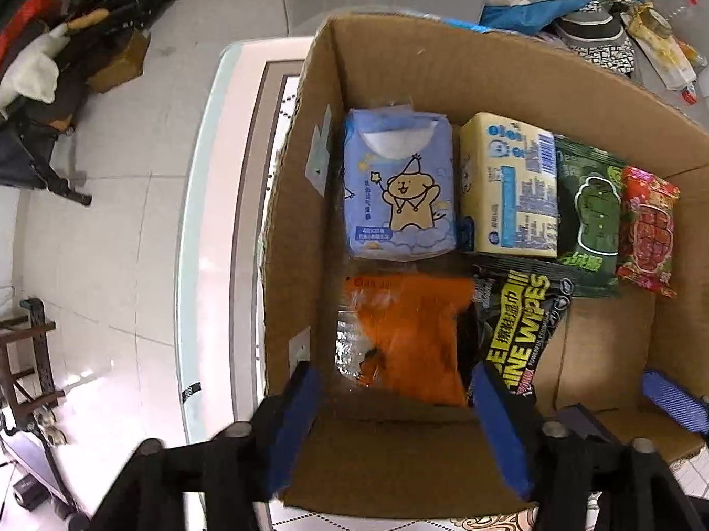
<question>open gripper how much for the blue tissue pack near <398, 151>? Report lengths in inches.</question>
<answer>~2.6 in.</answer>
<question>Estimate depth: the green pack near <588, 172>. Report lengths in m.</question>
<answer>~0.187 m.</answer>
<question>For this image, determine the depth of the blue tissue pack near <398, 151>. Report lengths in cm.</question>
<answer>~18.5 cm.</answer>
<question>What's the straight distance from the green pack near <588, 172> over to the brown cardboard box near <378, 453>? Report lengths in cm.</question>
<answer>~23.5 cm.</answer>
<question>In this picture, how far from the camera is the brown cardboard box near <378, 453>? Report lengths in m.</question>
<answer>~0.179 m.</answer>
